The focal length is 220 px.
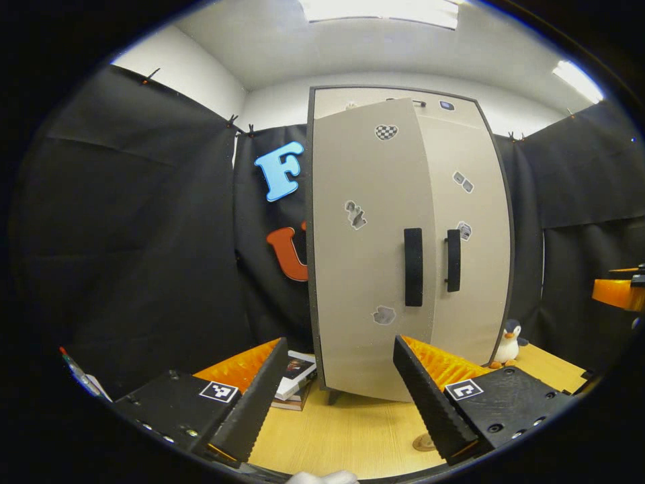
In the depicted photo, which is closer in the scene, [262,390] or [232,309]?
[262,390]

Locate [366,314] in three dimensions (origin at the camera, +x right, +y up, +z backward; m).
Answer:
(0.086, -0.165, -0.410)

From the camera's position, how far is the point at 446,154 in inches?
15.29

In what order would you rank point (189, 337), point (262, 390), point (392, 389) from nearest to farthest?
point (262, 390) → point (392, 389) → point (189, 337)

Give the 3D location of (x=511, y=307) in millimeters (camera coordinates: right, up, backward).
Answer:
(1050, -421, -817)

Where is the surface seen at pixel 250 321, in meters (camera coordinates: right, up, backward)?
(-0.433, -0.525, -1.159)

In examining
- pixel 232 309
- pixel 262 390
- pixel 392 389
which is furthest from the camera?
pixel 232 309

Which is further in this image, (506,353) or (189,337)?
(189,337)

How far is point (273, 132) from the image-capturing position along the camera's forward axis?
42.66 inches

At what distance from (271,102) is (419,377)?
2.01 meters

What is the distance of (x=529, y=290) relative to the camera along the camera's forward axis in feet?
2.60

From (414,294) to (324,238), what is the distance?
0.729 feet

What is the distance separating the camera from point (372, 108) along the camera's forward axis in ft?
1.23

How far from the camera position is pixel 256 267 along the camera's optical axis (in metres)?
1.13

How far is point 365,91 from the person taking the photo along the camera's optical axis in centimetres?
44.9

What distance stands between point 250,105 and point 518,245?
89.89 inches

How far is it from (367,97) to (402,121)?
0.669ft

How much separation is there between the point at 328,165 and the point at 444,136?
284 millimetres

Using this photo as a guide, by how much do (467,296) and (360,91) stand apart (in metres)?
0.66

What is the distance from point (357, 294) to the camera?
1.375 ft

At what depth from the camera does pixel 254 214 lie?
3.669 ft

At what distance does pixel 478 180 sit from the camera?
38.8cm

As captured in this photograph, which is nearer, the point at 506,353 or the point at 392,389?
the point at 392,389
